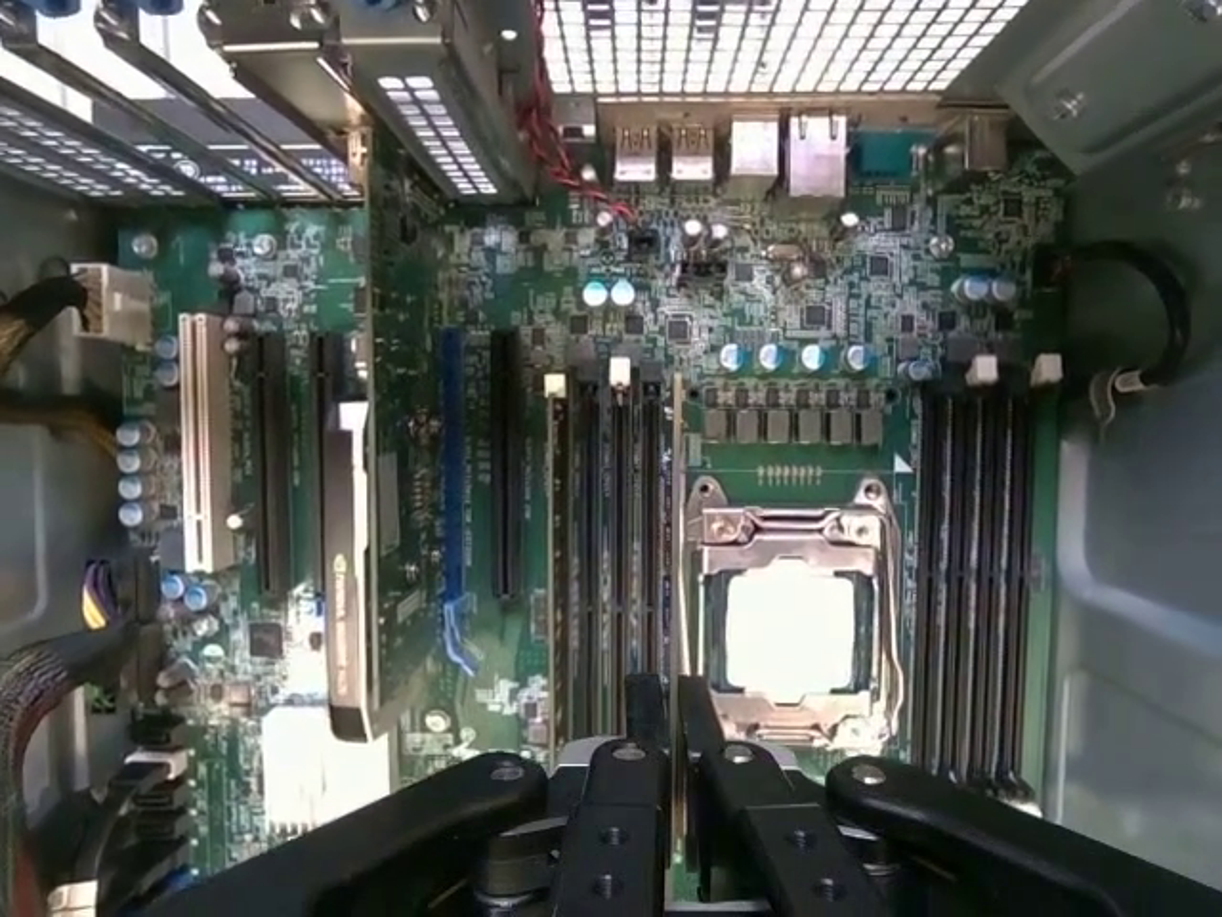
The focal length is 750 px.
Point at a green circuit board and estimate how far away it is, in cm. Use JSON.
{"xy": [468, 673], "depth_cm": 26.2}
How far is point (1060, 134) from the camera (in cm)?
19.0
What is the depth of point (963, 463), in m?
0.250
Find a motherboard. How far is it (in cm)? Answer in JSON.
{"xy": [464, 469], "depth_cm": 25.8}
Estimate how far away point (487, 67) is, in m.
0.173
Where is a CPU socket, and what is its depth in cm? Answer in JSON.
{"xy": [791, 635], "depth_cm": 25.1}
